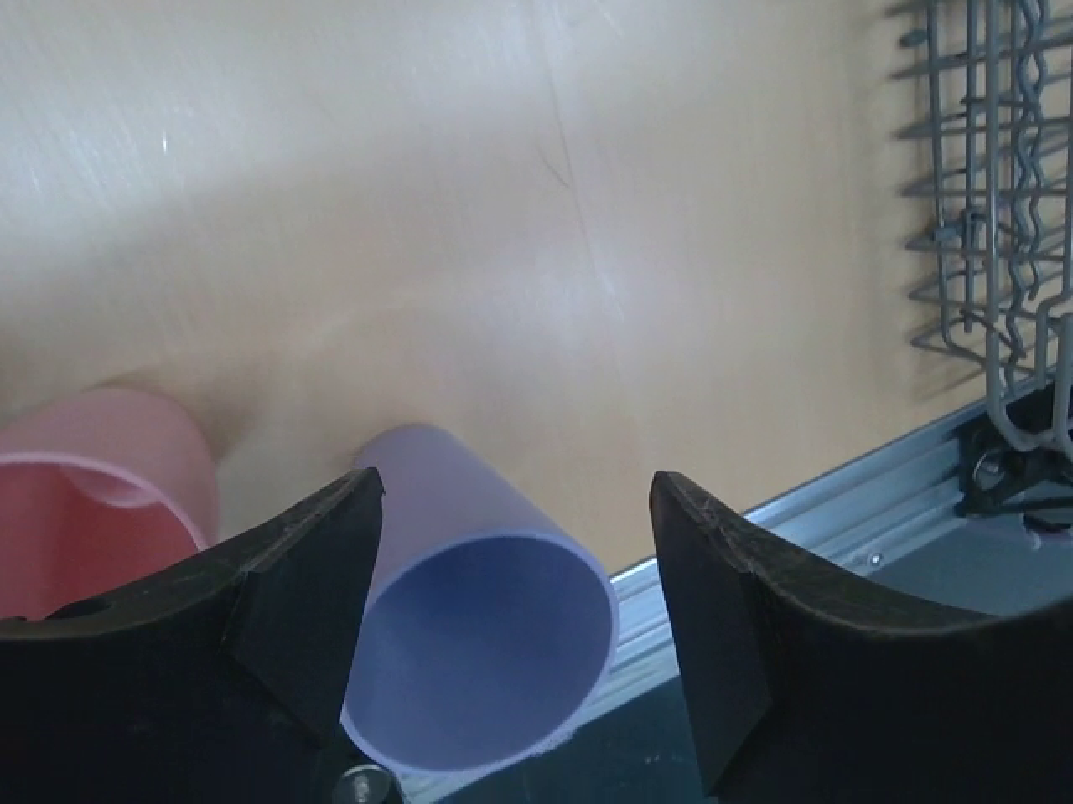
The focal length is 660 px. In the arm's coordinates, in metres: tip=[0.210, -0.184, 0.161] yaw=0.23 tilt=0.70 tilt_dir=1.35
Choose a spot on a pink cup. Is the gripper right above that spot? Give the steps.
Pink cup: at (109, 501)
Going straight down, the gripper lands at: (409, 362)
Error right in the picture ≈ -0.122 m
Error up in the picture ≈ -0.046 m
Picture right, in the arm's axes = (cos(yaw), sin(yaw)) = (cos(0.23), sin(0.23)) = (0.974, 0.228)
Picture up, in the arm's axes = (-sin(yaw), cos(yaw)) = (-0.228, 0.974)
Move = error right × picture right + error up × picture up = -0.122 × (0.974, 0.228) + (-0.046) × (-0.228, 0.974) = (-0.108, -0.073) m
Target = tip + move = (0.210, -0.184) + (-0.108, -0.073) = (0.102, -0.257) m
Length of the move = √((-0.108)² + (-0.073)²) = 0.130 m
Lined up (within 0.02 m)? 0.130 ≥ 0.02, so no
